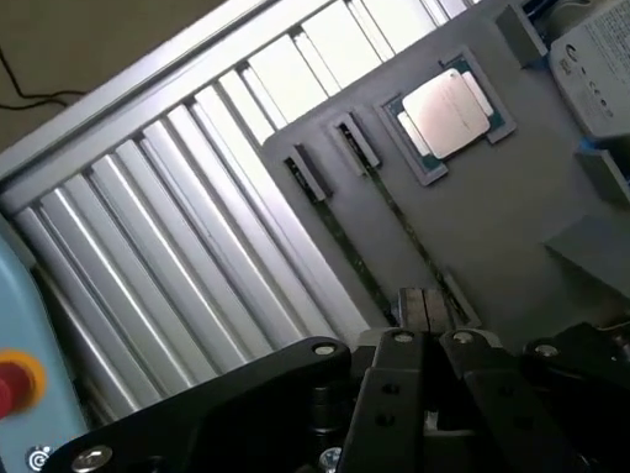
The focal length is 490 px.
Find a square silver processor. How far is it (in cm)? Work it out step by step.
Pixel: (446, 114)
Opposite edges: (409, 136), (482, 92)
Span in the image = sqrt((482 - 409)^2 + (136 - 92)^2) = 85 px
Real span: about 4.9 cm
Distance = focal length * real span / span in the image = 490 * 4.9 / 85 = 28.2 cm
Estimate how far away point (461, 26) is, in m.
0.289
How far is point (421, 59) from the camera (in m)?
0.291
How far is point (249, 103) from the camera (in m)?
0.302
